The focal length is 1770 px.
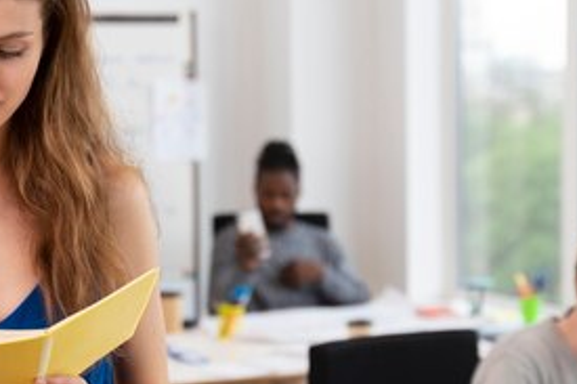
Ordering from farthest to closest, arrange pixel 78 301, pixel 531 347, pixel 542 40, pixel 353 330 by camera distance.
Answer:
pixel 542 40 > pixel 353 330 > pixel 531 347 > pixel 78 301

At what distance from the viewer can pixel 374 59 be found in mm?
7655

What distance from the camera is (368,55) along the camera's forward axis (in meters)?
7.66

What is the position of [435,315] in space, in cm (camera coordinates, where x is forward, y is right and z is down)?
(602, 50, 42)

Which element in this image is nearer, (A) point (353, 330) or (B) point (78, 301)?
(B) point (78, 301)

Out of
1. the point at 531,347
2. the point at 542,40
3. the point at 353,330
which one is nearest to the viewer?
the point at 531,347

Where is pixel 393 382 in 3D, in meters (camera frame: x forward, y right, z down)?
(3.42, 0.20, 0.37)

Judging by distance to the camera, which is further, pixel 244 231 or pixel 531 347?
pixel 244 231

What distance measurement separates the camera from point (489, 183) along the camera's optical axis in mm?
7426

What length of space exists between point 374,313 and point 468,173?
169 cm

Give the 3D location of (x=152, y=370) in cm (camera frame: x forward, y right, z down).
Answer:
(197, -15, 20)

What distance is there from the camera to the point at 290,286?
6448mm

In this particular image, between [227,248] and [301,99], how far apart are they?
1261 millimetres

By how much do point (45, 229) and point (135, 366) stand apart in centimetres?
20

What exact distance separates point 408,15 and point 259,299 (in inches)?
64.9

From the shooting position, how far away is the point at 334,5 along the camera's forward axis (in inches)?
297

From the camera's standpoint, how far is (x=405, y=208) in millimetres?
7457

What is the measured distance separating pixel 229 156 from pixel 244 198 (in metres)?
0.19

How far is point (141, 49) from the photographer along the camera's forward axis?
7035 mm

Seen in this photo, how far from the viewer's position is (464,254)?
7577 mm

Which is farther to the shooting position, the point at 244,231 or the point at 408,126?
the point at 408,126

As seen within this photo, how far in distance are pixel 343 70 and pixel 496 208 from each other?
887 millimetres

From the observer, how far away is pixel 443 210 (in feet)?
24.9
